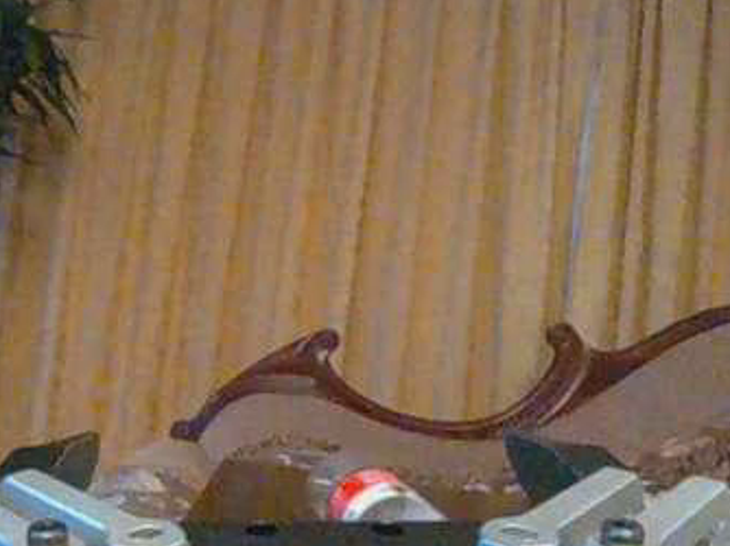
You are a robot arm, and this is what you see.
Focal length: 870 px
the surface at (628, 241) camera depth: 2629 millimetres
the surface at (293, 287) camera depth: 2583 millimetres
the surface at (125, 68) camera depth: 2564 millimetres
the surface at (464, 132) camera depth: 2616 millimetres
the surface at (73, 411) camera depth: 2540 millimetres
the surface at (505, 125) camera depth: 2612 millimetres
